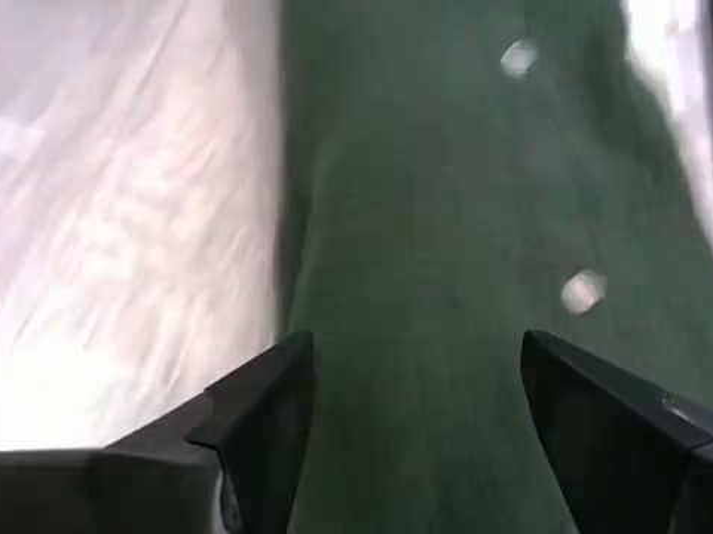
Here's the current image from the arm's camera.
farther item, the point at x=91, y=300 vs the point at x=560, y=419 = The point at x=91, y=300.
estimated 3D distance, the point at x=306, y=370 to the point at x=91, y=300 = 9.9cm.
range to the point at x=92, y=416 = 14.7cm.
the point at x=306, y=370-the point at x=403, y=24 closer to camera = The point at x=306, y=370.
